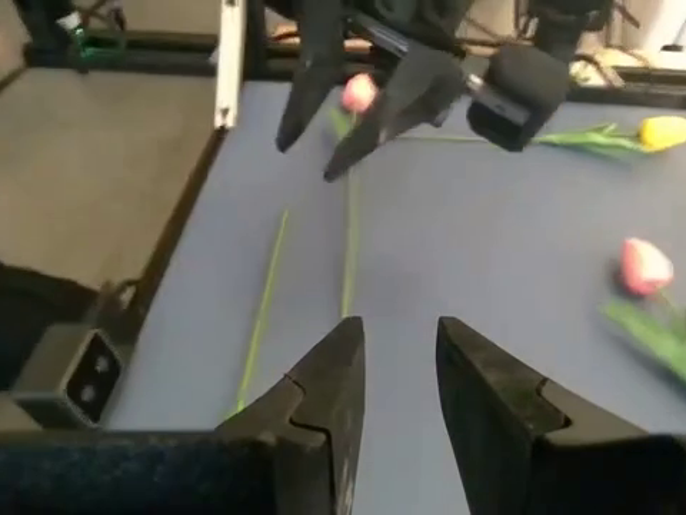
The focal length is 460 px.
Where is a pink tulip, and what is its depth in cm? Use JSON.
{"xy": [645, 262], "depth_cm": 34.2}
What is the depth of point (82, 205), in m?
0.398
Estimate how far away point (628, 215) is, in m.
0.416
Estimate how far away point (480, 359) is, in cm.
8.1
